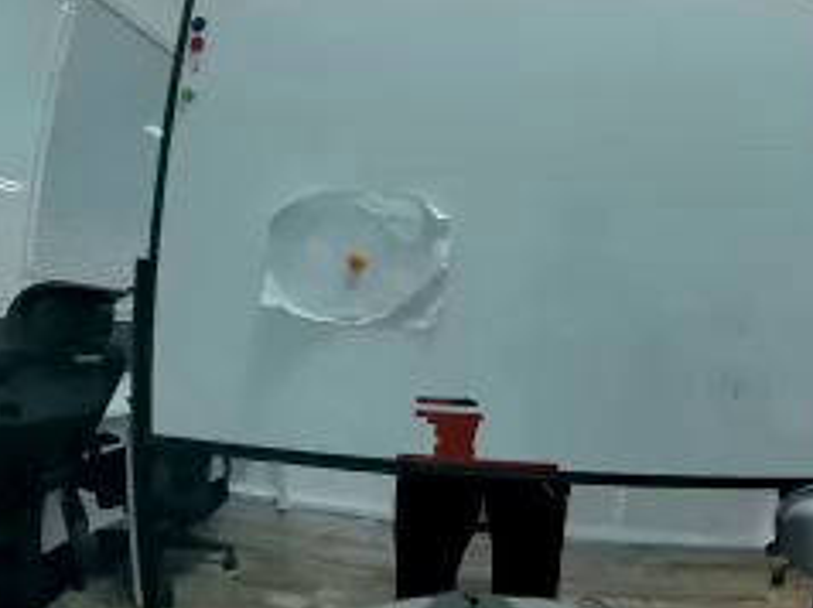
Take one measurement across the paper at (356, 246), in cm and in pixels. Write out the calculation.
True size ≈ 21.6 cm
Edge pixels: (351, 326), (361, 193)
Size in pixels = sqrt((361 - 351)^2 + (326 - 193)^2) = 133 px
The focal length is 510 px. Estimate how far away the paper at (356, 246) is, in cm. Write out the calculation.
Distance = focal length * true size / size in pixels = 510 * 21.6 / 133 = 82.8 cm
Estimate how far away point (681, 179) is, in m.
0.763
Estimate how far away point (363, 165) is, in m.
0.805
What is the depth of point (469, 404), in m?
0.794
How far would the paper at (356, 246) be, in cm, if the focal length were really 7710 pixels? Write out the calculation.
Distance = focal length * true size / size in pixels = 7710 * 21.6 / 133 = 1252.2 cm
